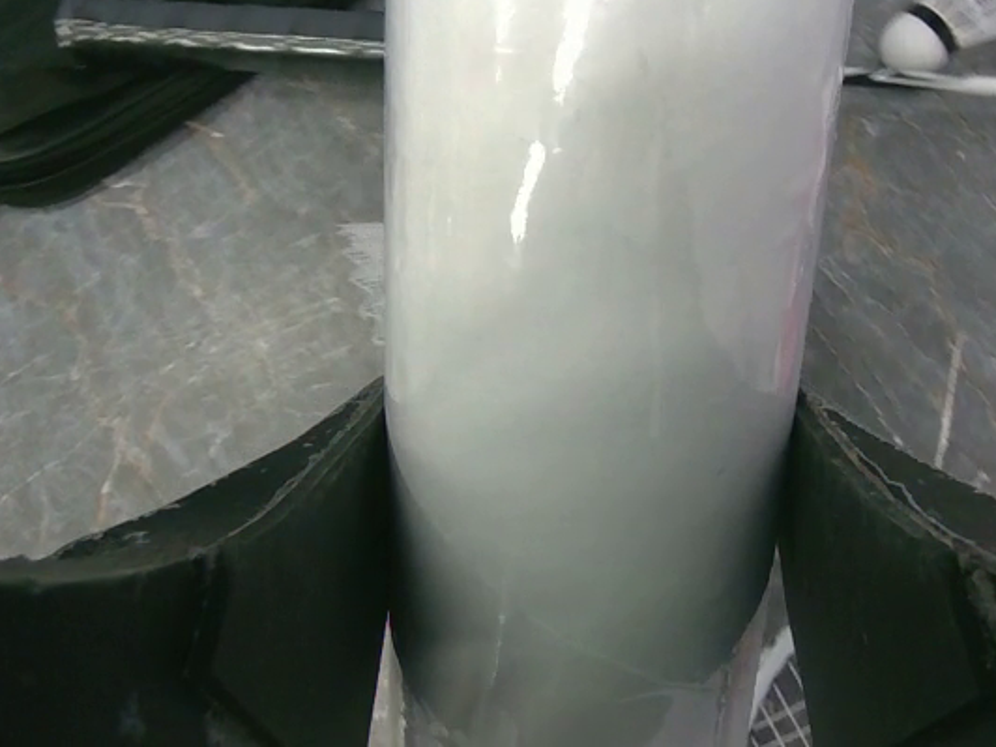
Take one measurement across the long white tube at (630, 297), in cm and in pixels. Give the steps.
Real size: about 5.6 cm
Endpoints: (388, 297), (809, 297)
Apparent size = 809 - 388 = 421 px
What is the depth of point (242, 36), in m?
0.31
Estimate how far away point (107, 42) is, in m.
0.31
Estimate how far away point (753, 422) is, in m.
0.11
